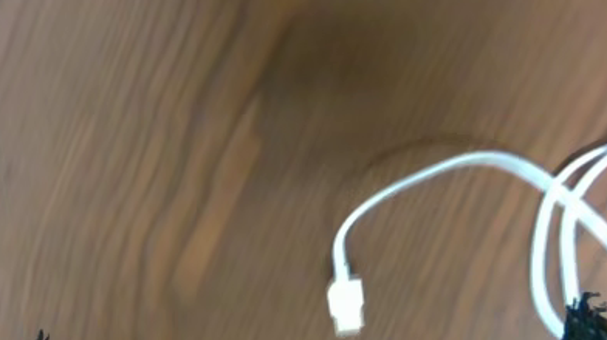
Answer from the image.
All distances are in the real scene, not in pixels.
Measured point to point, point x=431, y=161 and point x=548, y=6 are 8 cm apart.
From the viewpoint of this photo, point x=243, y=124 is 26 cm away.
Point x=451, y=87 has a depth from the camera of 22 cm.
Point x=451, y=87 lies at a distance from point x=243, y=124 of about 10 cm.
